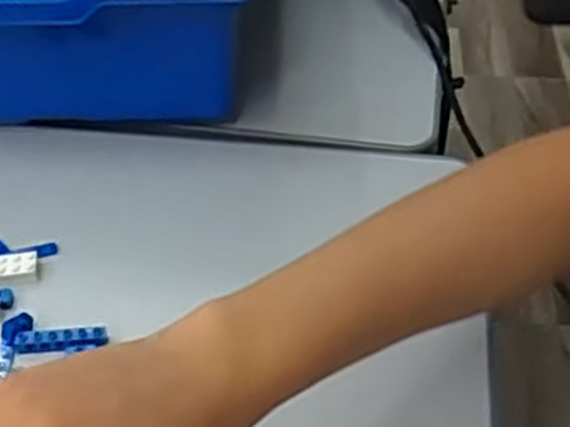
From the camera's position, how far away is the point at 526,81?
1.64 meters

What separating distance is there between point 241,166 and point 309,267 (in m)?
0.23

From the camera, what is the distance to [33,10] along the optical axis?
51.1 centimetres

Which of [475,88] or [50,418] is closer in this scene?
[50,418]

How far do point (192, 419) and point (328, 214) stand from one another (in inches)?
12.08

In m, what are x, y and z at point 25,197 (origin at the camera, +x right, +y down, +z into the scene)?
(-0.174, -0.012, 0.586)

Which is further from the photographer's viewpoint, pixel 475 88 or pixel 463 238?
pixel 475 88

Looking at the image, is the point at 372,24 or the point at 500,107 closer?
the point at 372,24

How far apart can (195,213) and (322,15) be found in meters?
0.19

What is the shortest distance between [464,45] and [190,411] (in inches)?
56.95

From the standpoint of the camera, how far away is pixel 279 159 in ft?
1.92

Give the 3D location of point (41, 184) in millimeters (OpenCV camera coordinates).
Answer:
(-164, -20, 586)

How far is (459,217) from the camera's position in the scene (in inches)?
14.81

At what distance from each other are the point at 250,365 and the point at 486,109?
4.603 ft

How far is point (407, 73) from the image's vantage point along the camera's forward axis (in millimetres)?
668

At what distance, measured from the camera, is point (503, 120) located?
5.532ft

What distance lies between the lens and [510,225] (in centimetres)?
38.1

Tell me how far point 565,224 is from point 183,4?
10.01 inches

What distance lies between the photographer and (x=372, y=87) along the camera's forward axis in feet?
2.19

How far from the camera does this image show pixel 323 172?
0.59 metres

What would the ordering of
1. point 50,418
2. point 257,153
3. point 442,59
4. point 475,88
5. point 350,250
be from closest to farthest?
point 50,418 → point 350,250 → point 257,153 → point 442,59 → point 475,88

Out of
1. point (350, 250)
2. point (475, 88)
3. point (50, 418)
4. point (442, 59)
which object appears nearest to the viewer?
point (50, 418)

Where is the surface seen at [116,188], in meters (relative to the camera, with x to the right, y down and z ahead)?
(-0.114, -0.017, 0.589)
